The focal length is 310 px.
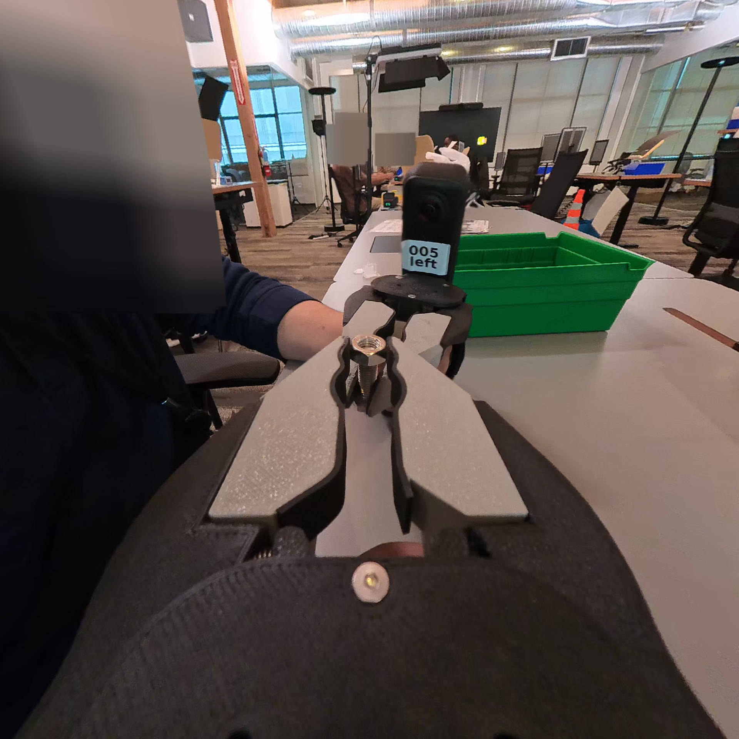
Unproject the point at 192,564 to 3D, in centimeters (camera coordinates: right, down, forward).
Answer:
(-3.2, 3.5, 5.6)

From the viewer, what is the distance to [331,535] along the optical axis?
0.218m

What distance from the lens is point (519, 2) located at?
4.066 metres

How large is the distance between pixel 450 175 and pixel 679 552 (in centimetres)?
28.9

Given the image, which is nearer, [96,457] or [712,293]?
[96,457]

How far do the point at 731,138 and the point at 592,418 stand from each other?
119.97 inches

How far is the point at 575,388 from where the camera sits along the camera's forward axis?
0.346 m

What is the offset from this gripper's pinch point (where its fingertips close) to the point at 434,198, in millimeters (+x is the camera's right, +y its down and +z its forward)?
(46, -105, 64)

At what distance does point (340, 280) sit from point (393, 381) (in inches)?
24.99

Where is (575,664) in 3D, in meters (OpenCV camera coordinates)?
(0.028, 0.040, 0.042)

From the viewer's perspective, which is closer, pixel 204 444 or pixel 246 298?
pixel 204 444

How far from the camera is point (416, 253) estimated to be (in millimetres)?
256

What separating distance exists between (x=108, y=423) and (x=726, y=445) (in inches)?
21.63

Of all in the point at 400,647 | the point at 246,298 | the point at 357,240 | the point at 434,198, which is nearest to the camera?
the point at 400,647

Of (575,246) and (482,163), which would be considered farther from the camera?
(482,163)

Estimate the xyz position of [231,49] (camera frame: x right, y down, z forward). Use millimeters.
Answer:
(-1671, -3891, 3765)

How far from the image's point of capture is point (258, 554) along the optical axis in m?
0.059

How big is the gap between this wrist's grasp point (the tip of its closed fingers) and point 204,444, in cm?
9.1

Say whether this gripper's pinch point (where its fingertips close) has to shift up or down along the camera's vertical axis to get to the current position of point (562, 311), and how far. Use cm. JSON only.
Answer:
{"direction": "up", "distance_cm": 6.5}

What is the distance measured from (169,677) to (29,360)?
1.036ft

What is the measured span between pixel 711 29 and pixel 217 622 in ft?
28.759

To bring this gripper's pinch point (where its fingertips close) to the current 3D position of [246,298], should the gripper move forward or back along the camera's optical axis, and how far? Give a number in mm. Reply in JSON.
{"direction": "forward", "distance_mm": 265}

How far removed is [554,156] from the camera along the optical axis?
3893 millimetres

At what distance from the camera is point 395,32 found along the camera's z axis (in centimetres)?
459.4

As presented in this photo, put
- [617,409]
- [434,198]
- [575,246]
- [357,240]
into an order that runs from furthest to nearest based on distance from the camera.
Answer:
[357,240]
[575,246]
[617,409]
[434,198]

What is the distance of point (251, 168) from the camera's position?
437.5 centimetres

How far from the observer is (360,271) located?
748mm
